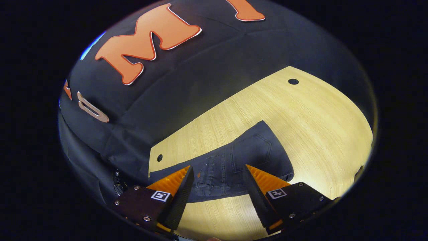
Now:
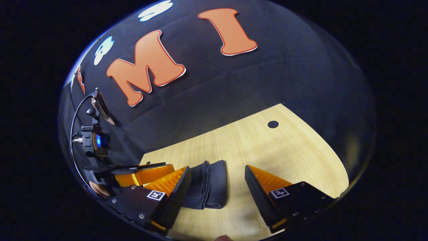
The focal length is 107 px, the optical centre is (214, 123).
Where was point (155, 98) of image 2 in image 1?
[160, 66]
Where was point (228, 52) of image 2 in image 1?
[243, 18]
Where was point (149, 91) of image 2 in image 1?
[153, 58]
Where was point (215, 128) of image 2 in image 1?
[233, 94]
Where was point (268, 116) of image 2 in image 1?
[284, 76]
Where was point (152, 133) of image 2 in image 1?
[159, 116]
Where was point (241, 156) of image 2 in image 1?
[280, 113]
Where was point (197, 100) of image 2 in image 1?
[214, 62]
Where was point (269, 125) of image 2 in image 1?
[289, 82]
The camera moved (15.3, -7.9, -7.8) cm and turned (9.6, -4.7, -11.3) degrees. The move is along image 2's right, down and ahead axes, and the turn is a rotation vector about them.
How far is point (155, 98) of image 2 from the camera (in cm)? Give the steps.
In image 1: (160, 66)
Lens distortion: too large to triangulate
Depth by eye ≈ 42.7 cm
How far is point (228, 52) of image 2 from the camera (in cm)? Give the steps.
In image 1: (243, 18)
Lens distortion: too large to triangulate
Depth by eye ≈ 32.0 cm
